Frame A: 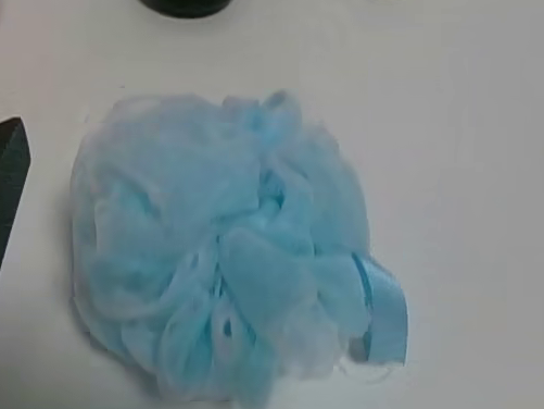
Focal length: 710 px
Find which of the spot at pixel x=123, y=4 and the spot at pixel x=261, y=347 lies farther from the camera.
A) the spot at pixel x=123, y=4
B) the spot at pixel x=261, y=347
A
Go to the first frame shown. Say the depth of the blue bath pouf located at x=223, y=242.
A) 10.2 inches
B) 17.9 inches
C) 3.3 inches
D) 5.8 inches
A
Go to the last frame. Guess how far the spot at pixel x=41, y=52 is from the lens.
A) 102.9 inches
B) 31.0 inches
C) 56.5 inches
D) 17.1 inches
D
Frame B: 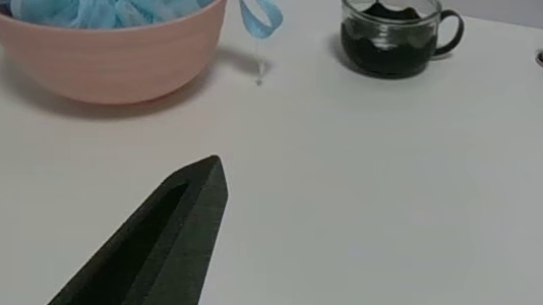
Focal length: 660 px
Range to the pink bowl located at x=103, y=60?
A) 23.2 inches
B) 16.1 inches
B
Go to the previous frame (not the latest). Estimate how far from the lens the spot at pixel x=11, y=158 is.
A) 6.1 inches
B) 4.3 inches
B
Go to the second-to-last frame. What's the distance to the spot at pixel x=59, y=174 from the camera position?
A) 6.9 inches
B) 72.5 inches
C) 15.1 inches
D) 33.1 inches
C
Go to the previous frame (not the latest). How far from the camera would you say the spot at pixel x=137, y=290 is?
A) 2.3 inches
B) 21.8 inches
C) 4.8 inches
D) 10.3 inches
D
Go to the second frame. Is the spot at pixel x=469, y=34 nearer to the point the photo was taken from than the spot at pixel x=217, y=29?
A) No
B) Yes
A
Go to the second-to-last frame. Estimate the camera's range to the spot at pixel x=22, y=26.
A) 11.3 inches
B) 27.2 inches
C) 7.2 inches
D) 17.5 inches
D
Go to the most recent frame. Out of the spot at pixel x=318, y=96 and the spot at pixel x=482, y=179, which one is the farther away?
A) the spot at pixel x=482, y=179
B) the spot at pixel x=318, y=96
B
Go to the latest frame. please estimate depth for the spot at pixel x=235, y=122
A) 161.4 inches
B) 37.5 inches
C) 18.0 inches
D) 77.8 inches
C
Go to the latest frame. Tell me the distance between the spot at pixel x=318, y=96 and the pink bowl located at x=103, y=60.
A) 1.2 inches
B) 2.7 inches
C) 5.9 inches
C
